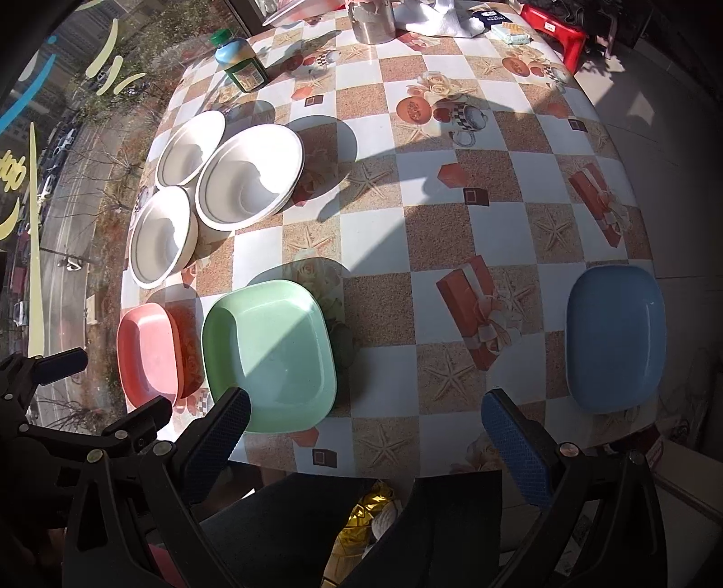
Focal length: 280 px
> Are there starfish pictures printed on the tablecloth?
Yes, starfish are printed on some of its squares.
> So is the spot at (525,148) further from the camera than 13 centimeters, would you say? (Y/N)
Y.
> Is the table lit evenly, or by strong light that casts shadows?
Strong light with distinct shadows
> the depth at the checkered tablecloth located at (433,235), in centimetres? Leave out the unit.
25
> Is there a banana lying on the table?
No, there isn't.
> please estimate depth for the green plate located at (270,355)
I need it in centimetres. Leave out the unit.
26
